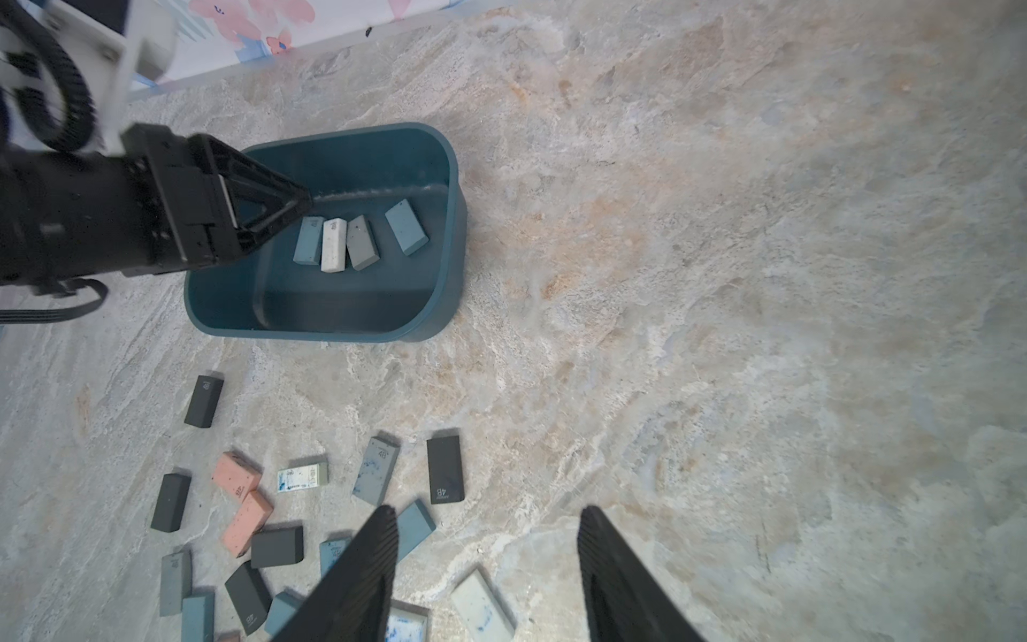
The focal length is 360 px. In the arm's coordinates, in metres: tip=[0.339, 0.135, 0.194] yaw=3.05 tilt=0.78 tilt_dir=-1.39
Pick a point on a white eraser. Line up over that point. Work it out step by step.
White eraser: at (333, 245)
Where the gripper would land: (556, 466)
Offset right in the picture ~ -0.195 m
Offset up in the picture ~ 0.177 m
Picture right, in the arm's axes = (cos(yaw), sin(yaw)) = (cos(3.05), sin(3.05)) = (-0.996, 0.091)
Picture up, in the arm's axes = (-sin(yaw), cos(yaw)) = (-0.091, -0.996)
Move = offset right * picture right + offset up * picture up = -0.195 * (-0.996, 0.091) + 0.177 * (-0.091, -0.996) = (0.178, -0.194) m
Goal = tip + move = (0.339, 0.135) + (0.178, -0.194) = (0.517, -0.059) m
Length of the move = sqrt(0.178**2 + (-0.194)**2) = 0.263 m
Lined up already (within 0.02 m)? 0.263 >= 0.02, so no
